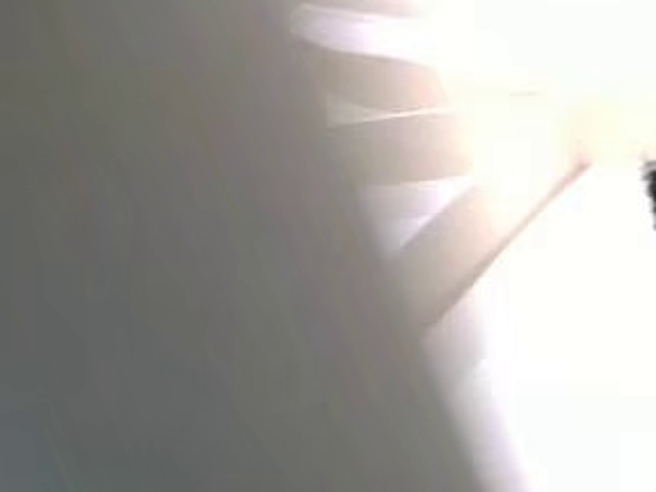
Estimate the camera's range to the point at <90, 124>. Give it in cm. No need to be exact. 5cm.
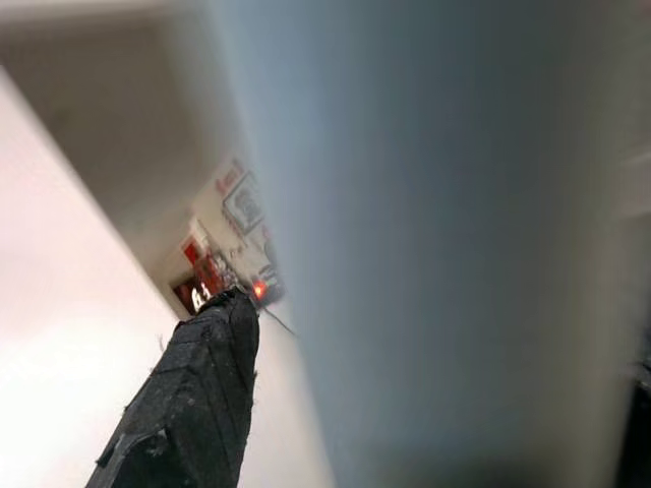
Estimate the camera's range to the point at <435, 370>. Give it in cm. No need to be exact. 5cm.
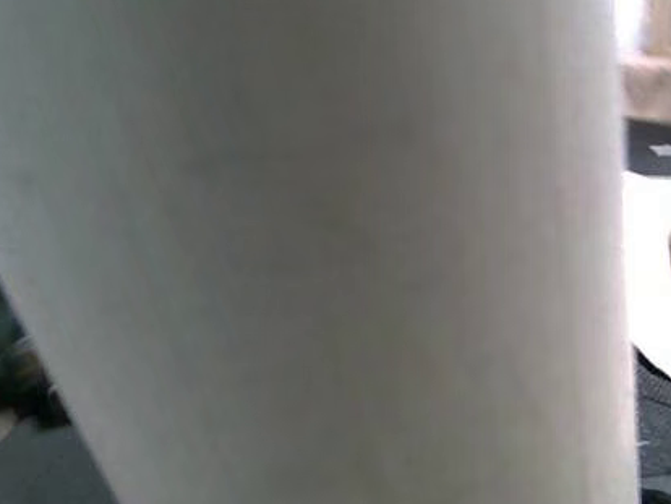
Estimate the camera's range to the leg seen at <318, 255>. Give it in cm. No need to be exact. 4cm.
